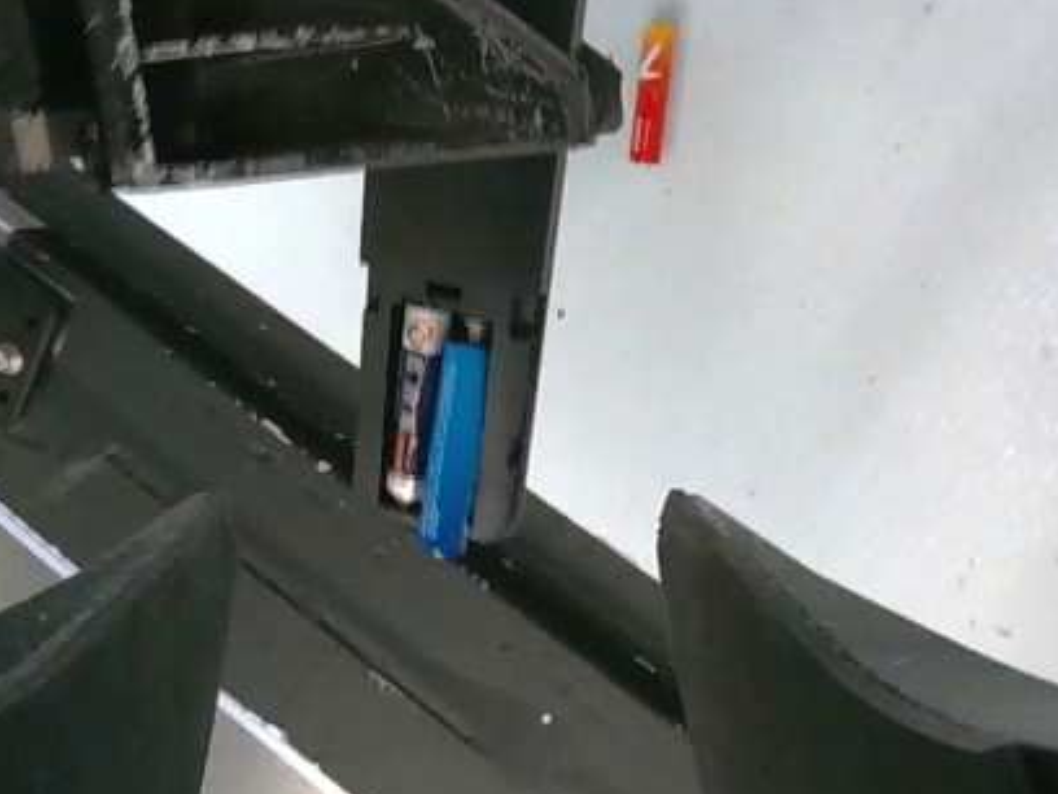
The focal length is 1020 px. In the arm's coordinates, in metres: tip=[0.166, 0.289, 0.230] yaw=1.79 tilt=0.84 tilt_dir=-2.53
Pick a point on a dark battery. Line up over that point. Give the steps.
Dark battery: pixel (423, 338)
Going straight down, the gripper lands at: (708, 371)
Offset right in the picture ≈ -0.030 m
Offset up in the picture ≈ 0.021 m
Picture right, in the arm's axes = (cos(yaw), sin(yaw)) = (cos(1.79), sin(1.79)) = (-0.217, 0.976)
Picture up, in the arm's axes = (-sin(yaw), cos(yaw)) = (-0.976, -0.217)
Move = offset right * picture right + offset up * picture up = -0.030 * (-0.217, 0.976) + 0.021 * (-0.976, -0.217) = (-0.014, -0.034) m
Target = tip + move = (0.166, 0.289) + (-0.014, -0.034) = (0.152, 0.255) m
Distance to move = sqrt((-0.014)^2 + (-0.034)^2) = 0.037 m
Lined up already (within 0.02 m)? 0.037 >= 0.02, so no
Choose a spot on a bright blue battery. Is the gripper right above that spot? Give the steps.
Bright blue battery: pixel (462, 385)
Going straight down, the gripper lands at: (708, 371)
Offset right in the picture ≈ -0.022 m
Offset up in the picture ≈ 0.011 m
Picture right, in the arm's axes = (cos(yaw), sin(yaw)) = (cos(1.79), sin(1.79)) = (-0.217, 0.976)
Picture up, in the arm's axes = (-sin(yaw), cos(yaw)) = (-0.976, -0.217)
Move = offset right * picture right + offset up * picture up = -0.022 * (-0.217, 0.976) + 0.011 * (-0.976, -0.217) = (-0.006, -0.024) m
Target = tip + move = (0.166, 0.289) + (-0.006, -0.024) = (0.160, 0.265) m
Distance to move = sqrt((-0.006)^2 + (-0.024)^2) = 0.025 m
Lined up (within 0.02 m)? 0.025 >= 0.02, so no
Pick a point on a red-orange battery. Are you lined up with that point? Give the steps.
Red-orange battery: pixel (659, 40)
Going straight down, the gripper lands at: (708, 371)
Offset right in the picture ≈ -0.013 m
Offset up in the picture ≈ 0.105 m
Picture right, in the arm's axes = (cos(yaw), sin(yaw)) = (cos(1.79), sin(1.79)) = (-0.217, 0.976)
Picture up, in the arm's axes = (-sin(yaw), cos(yaw)) = (-0.976, -0.217)
Move = offset right * picture right + offset up * picture up = -0.013 * (-0.217, 0.976) + 0.105 * (-0.976, -0.217) = (-0.100, -0.035) m
Target = tip + move = (0.166, 0.289) + (-0.100, -0.035) = (0.066, 0.254) m
Distance to move = sqrt((-0.100)^2 + (-0.035)^2) = 0.106 m
Lined up (within 0.02 m)? 0.106 >= 0.02, so no
